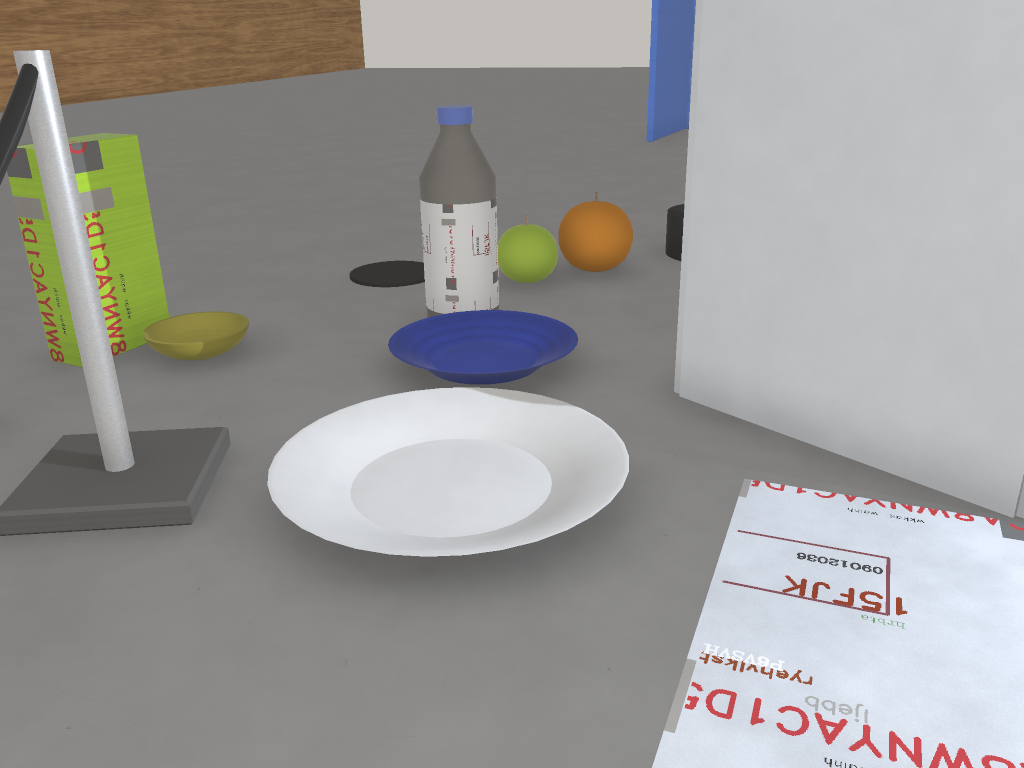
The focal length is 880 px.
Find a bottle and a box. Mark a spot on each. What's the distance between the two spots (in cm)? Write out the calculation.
Bottle: pixel (459, 219), depth: about 73.1 cm
Box: pixel (109, 237), depth: about 70.3 cm
Offset across the image: about 27.9 cm
Depth offset = 73.1 - 70.3 = 2.8 cm
Total distance = sqrt(offset across the image^2 + depth offset^2) = sqrt(27.9^2 + 2.8^2) = 28.0 cm
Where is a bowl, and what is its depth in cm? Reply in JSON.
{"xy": [196, 332], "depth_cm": 75.3}
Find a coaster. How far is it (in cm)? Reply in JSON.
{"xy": [389, 274], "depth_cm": 93.0}
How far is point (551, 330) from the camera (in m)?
0.718
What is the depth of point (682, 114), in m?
2.057
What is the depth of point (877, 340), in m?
0.502
